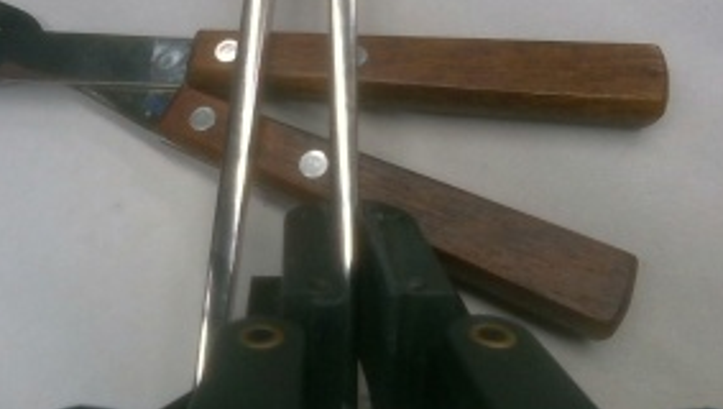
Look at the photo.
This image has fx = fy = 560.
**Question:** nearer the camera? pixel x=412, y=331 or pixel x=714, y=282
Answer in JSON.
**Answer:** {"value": "pixel x=412, y=331"}

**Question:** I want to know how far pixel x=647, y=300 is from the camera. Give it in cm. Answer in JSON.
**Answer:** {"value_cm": 11.0}

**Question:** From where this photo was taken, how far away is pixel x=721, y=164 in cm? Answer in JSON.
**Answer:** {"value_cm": 11.8}

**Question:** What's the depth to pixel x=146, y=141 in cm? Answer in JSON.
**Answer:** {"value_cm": 12.5}

